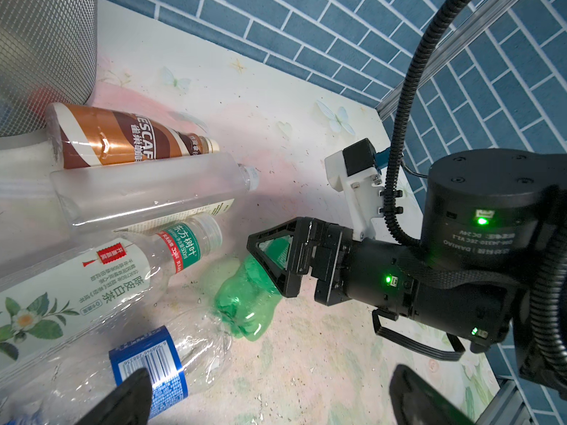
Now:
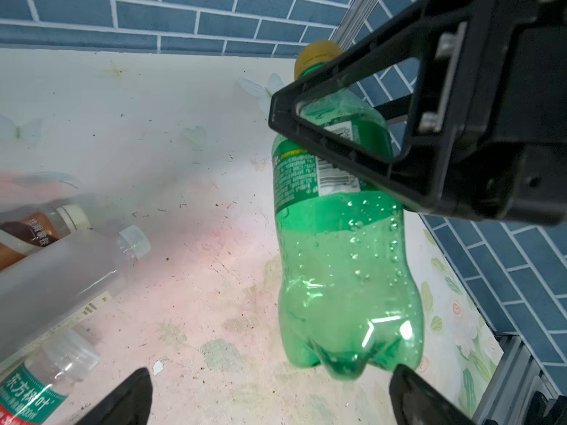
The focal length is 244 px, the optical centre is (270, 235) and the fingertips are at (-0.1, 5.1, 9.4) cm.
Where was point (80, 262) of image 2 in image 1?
[219, 173]
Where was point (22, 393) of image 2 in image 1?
[184, 237]
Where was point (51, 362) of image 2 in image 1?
[202, 227]
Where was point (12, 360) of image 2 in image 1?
[168, 220]
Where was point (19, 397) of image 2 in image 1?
[183, 239]
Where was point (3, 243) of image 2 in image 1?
[177, 142]
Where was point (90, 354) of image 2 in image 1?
[220, 235]
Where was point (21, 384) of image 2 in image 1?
[184, 232]
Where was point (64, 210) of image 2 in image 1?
[208, 139]
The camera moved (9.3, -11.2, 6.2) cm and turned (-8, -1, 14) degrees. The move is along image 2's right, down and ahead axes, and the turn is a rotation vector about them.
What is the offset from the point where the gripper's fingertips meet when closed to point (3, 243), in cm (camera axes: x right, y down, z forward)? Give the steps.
In image 1: (177, 142)
Lens distortion: small
Corrected for the turn = (177, 142) rotated by (8, 1, -14) degrees = (152, 129)
Shift in x = 152 - 3 = 149 px
Pixels from centre = 152 - 270 = -118 px
Depth = (focal length · move right - pixels from centre · move ahead) / shift = (244 · 9.3 - (-118) · 6.2) / 149 = (2269.2 - (-731.6)) / 149 = 3000.8 / 149 = 20.1 cm
Right of the camera ≈ -22.0 cm
Down from the camera ≈ 0.5 cm
Offset = (right, down, depth) - fingertips = (-22.0, 0.5, 20.1) - (-0.1, 5.1, 9.4) = (-21.9, -4.6, 10.7) cm
Would closing now pinch that exact spot? no
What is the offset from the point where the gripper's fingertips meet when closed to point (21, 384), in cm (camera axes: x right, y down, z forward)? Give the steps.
In image 1: (184, 232)
Lens distortion: small
Corrected for the turn = (184, 232) rotated by (8, 1, -14) degrees = (186, 219)
Shift in x = 186 - 21 = 165 px
Pixels from centre = 186 - 270 = -84 px
Depth = (focal length · move right - pixels from centre · move ahead) / shift = (244 · 9.3 - (-84) · 6.2) / 165 = (2269.2 - (-520.8)) / 165 = 2790 / 165 = 16.9 cm
Right of the camera ≈ -17.3 cm
Down from the camera ≈ 9.6 cm
Offset = (right, down, depth) - fingertips = (-17.3, 9.6, 16.9) - (-0.1, 5.1, 9.4) = (-17.2, 4.5, 7.5) cm
Would closing now pinch that exact spot? no
